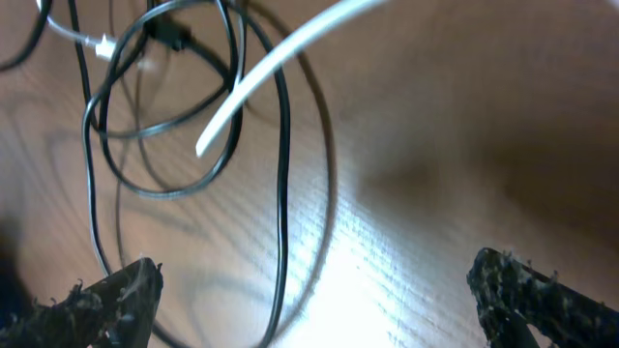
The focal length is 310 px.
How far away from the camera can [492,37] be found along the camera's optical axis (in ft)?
0.407

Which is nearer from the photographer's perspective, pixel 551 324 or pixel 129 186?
pixel 551 324

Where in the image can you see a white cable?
(280, 60)

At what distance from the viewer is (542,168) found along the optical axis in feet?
0.385

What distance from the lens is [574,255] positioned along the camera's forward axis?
113 millimetres

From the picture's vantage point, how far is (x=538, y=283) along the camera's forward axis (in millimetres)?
71

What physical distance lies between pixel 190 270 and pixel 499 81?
0.198 metres

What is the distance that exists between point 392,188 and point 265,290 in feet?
0.300

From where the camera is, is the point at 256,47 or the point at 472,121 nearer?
the point at 472,121

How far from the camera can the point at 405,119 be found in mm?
140

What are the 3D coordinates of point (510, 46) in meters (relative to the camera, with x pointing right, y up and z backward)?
(0.080, 0.049, -0.121)

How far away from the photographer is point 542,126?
0.117m

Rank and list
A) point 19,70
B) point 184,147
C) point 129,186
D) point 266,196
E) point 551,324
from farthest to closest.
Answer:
point 19,70 → point 129,186 → point 184,147 → point 266,196 → point 551,324

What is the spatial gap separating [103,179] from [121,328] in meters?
0.201

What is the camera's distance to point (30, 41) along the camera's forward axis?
0.298 m

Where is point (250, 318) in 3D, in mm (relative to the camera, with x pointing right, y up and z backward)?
(-32, -84, -180)

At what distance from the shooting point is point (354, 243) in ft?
0.497

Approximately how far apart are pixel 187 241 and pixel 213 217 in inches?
1.12
